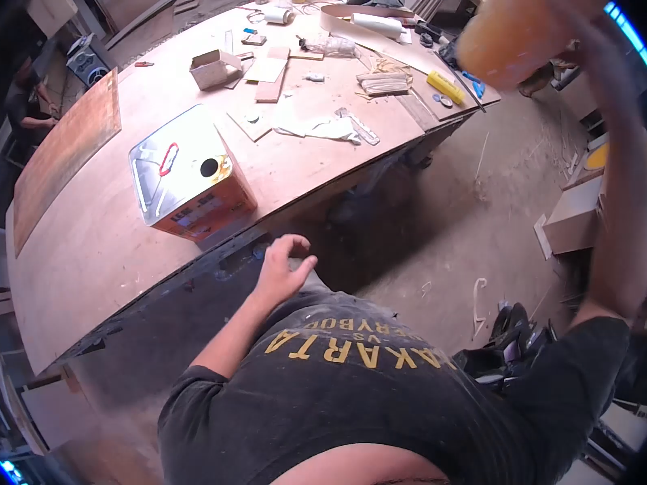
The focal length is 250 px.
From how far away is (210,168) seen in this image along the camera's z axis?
460mm

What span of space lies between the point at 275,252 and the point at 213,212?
10.01 inches

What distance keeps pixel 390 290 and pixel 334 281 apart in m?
0.37

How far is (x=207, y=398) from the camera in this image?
22.4 centimetres

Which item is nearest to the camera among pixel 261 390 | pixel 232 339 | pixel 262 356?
pixel 261 390

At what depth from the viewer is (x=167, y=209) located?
0.44 metres

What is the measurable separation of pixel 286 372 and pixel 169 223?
429 mm

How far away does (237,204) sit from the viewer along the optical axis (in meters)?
0.62

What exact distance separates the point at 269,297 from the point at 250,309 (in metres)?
0.04

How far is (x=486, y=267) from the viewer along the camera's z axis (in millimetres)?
1595

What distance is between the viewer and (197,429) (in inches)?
6.57

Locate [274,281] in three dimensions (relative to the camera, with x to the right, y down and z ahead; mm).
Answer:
(-85, 68, 420)

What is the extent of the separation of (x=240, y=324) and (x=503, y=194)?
2163 mm

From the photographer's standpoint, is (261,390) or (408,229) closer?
(261,390)

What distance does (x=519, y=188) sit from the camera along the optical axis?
172.4 centimetres

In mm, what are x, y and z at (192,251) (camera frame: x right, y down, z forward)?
(-401, 27, 692)

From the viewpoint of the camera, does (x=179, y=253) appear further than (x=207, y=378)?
Yes

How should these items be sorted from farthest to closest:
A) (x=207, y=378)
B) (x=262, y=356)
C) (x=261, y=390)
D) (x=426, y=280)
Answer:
(x=426, y=280)
(x=207, y=378)
(x=262, y=356)
(x=261, y=390)

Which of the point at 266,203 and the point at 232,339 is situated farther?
the point at 266,203

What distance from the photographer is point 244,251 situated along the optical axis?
4.698 ft

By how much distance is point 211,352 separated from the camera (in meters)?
0.38

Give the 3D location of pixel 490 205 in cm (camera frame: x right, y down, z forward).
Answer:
(135.3, -30.2, 166.5)

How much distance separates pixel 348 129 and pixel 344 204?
83.4 centimetres
